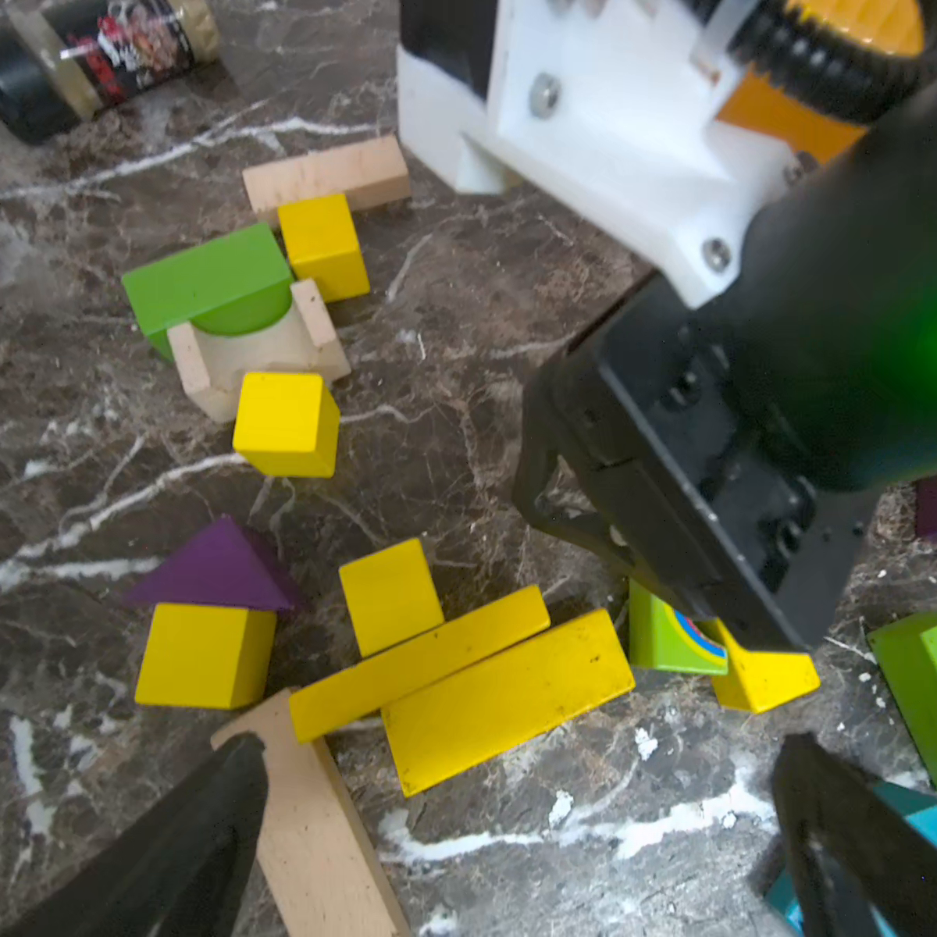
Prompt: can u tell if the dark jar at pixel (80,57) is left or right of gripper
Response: Left

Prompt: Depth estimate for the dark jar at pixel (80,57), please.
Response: 9.4 inches

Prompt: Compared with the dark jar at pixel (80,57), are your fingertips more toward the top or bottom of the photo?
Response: Bottom

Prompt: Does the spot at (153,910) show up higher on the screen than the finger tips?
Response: No

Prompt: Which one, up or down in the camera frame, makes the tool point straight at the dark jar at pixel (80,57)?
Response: Up

